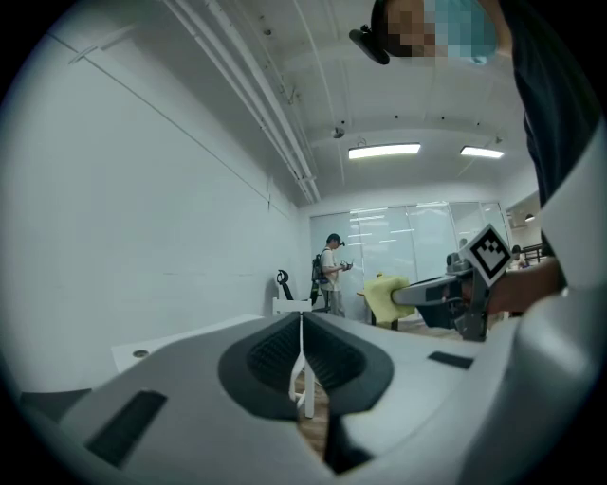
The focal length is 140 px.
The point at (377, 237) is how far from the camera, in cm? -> 287.5 cm
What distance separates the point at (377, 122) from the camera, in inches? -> 84.4 in
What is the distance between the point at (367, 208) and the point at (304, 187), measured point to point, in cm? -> 148.7 cm
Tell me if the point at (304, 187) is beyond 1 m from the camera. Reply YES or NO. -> YES
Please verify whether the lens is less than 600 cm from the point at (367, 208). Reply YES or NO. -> YES
